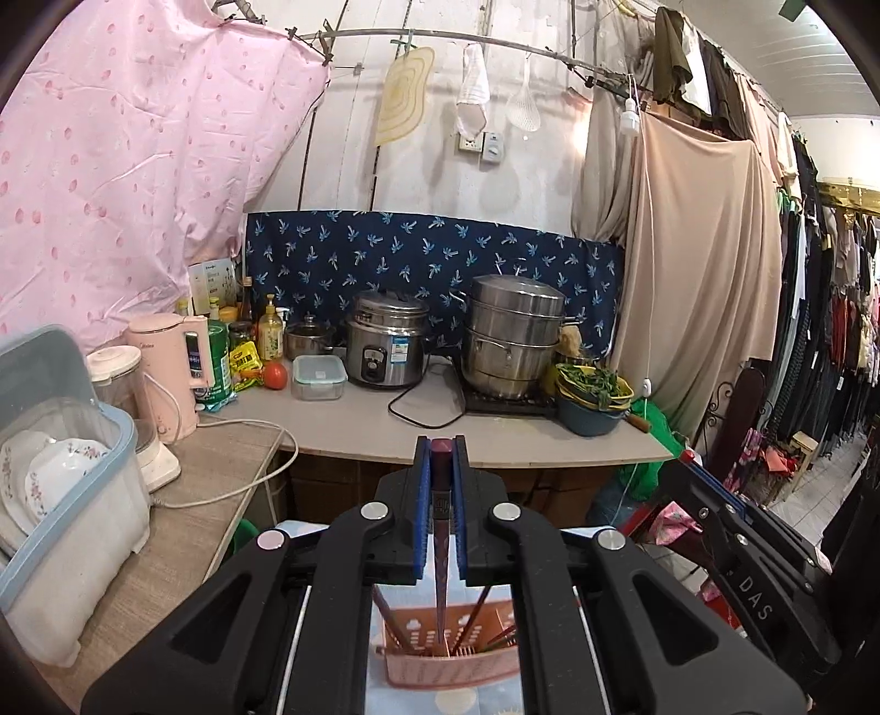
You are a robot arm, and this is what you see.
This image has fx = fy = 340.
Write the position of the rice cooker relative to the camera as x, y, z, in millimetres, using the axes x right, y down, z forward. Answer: (-152, -90, 932)
